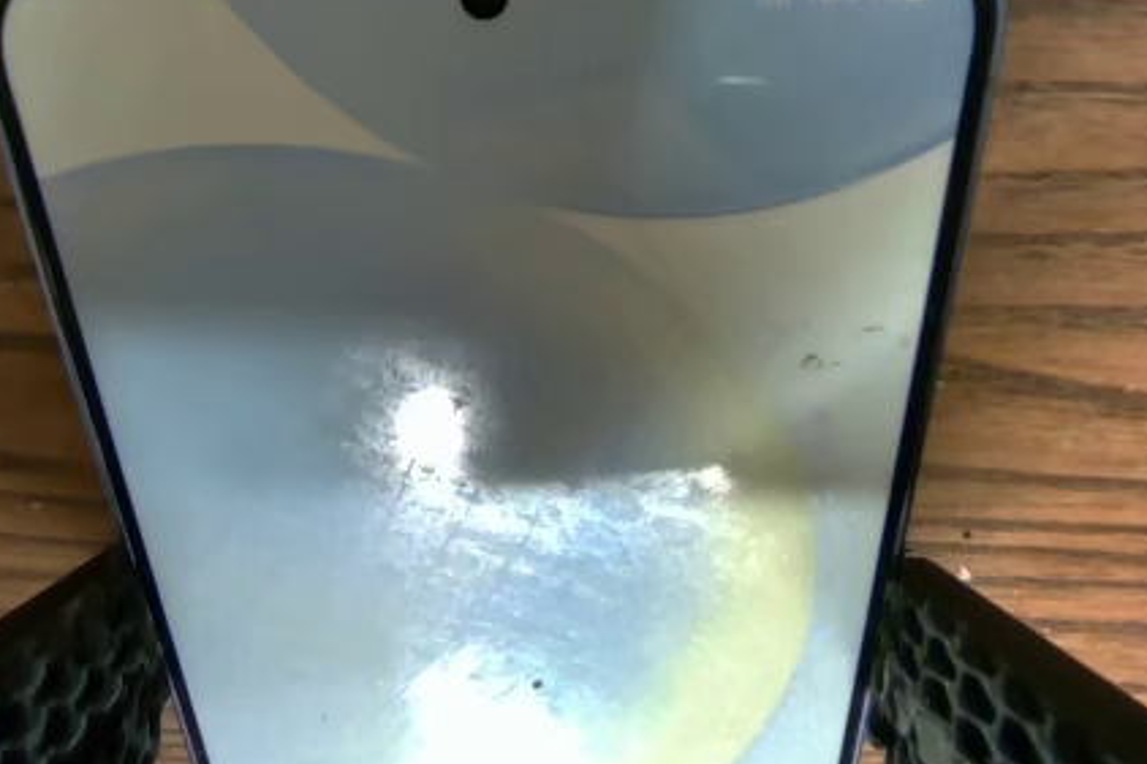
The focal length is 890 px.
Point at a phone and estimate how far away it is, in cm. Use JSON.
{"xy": [496, 183], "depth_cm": 6.9}
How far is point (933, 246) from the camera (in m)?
0.07
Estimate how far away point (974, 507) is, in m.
0.10
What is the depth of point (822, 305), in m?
0.07
